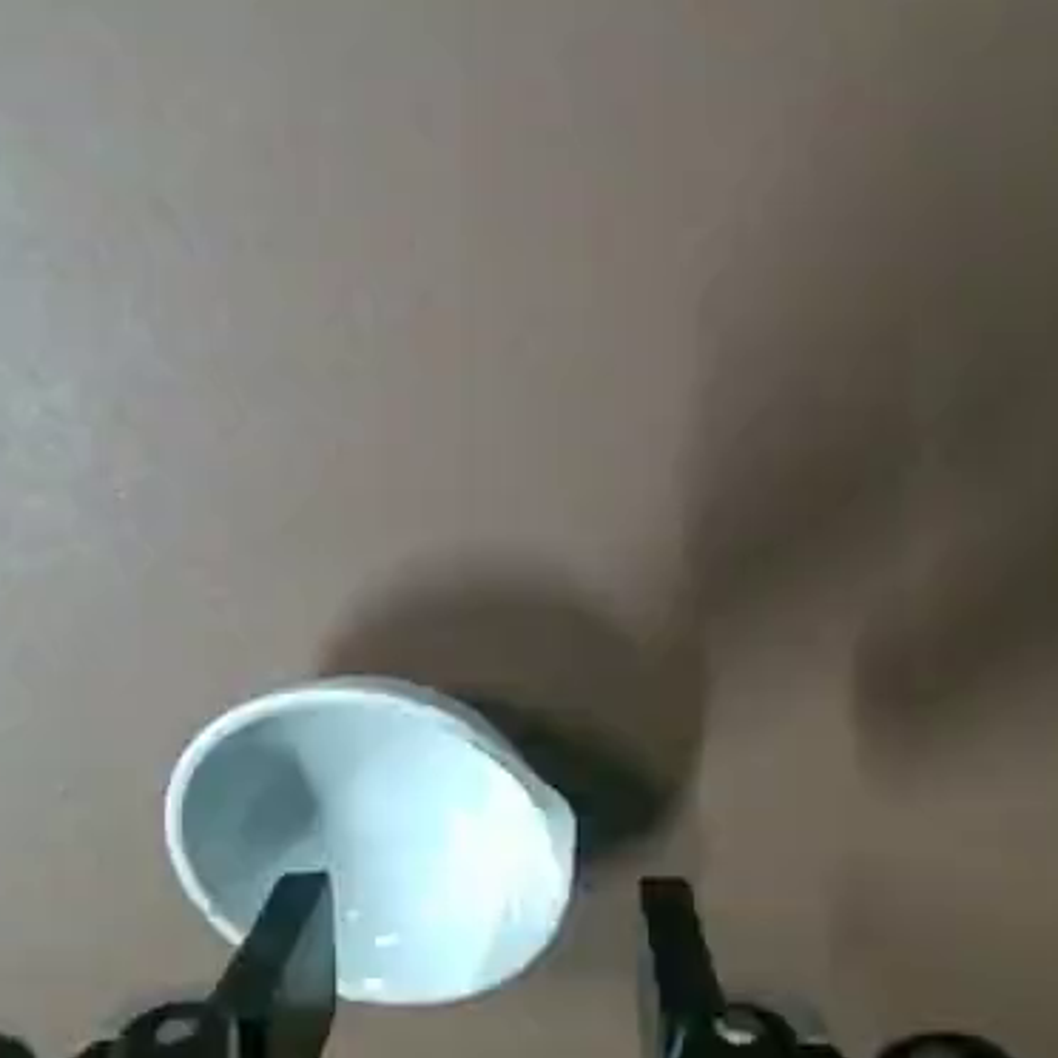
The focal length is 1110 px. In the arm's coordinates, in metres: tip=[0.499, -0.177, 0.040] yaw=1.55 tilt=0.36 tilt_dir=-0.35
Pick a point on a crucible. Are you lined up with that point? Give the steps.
Crucible: pixel (445, 848)
Going straight down, the gripper lands at: (509, 836)
Error right in the image: about -0.012 m
Error up in the image: about -0.009 m
Image right, in the arm's axes = (cos(yaw), sin(yaw)) = (cos(1.55), sin(1.55)) = (0.021, 1.000)
Image up, in the arm's axes = (-sin(yaw), cos(yaw)) = (-1.000, 0.021)
Move = error right * image right + error up * image up = -0.012 * (0.021, 1.000) + (-0.009) * (-1.000, 0.021) = (0.009, -0.012) m
Goal = tip + move = (0.499, -0.177) + (0.009, -0.012) = (0.508, -0.189) m
Distance to move = sqrt(0.009^2 + (-0.012)^2) = 0.015 m
Lined up (within 0.02 m)? 0.015 < 0.02, so yes
